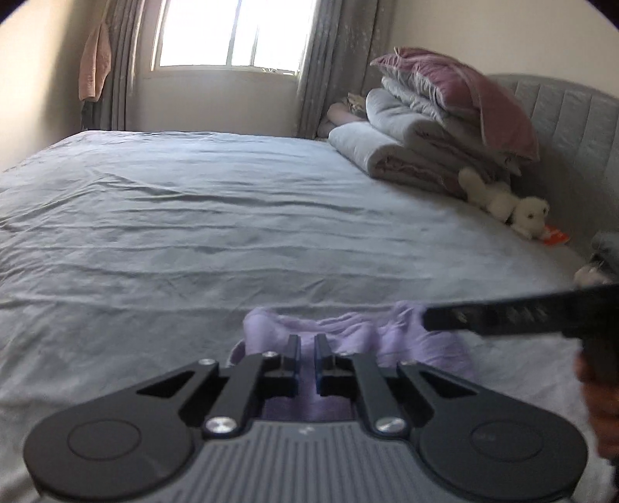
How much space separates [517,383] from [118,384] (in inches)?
12.81

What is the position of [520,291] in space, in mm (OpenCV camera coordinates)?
(344, 30, 368)

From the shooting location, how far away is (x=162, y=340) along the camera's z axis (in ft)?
0.640

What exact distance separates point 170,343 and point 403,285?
25.7 cm

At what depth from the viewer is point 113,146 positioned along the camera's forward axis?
2.912 ft

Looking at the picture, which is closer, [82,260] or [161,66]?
[82,260]

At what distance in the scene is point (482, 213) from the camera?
2.350ft

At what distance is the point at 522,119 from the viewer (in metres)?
0.605

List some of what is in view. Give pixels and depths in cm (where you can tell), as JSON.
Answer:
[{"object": "grey bed sheet", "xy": [232, 213], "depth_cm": 43.0}, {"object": "white plush toy", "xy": [511, 205], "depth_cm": 67.0}, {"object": "crumpled lavender garment", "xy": [348, 333]}, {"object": "grey headboard", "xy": [573, 128]}, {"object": "purple pillow", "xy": [448, 81], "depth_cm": 60.5}]

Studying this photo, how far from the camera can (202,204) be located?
44.9 centimetres

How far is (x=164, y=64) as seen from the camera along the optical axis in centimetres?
180.7

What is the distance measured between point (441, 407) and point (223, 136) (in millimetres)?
1404

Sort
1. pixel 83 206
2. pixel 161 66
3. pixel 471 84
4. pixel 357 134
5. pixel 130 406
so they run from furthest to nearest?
pixel 161 66 > pixel 357 134 > pixel 471 84 > pixel 83 206 > pixel 130 406

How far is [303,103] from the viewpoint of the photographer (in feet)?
6.813

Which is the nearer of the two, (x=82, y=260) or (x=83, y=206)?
(x=82, y=260)

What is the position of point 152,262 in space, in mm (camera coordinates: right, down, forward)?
(-167, -11, 285)

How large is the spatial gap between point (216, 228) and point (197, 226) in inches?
1.07

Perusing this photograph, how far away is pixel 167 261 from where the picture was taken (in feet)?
0.953
